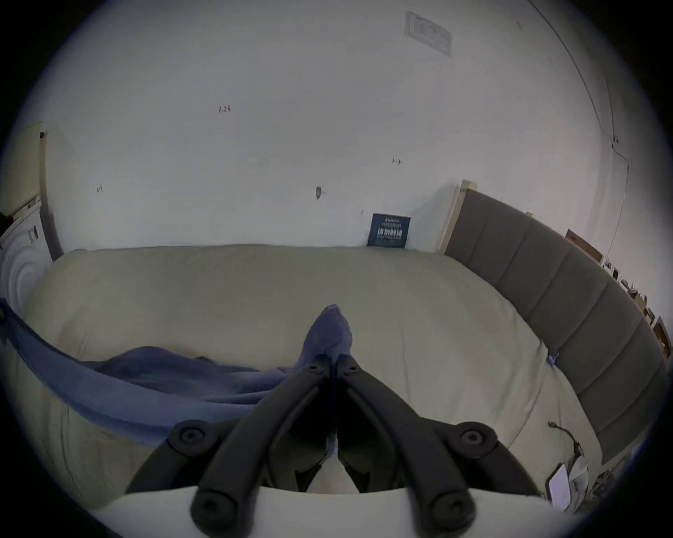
Work out how far the bed at (x=364, y=290) is from the camera's viewpoint. Measure in inches. Number only. -> 20.1
How much more distant than the surface at (x=503, y=234) is the surface at (x=349, y=238)? Measure in inches. Number only. -> 10.5
Estimate the distance from the camera to the surface at (x=384, y=301). Measure in inches. Number only. -> 18.7
What is the Euclidean distance between the surface at (x=349, y=238) and the bed at (x=364, y=290)? Measure in inches. Number only. -> 12.6
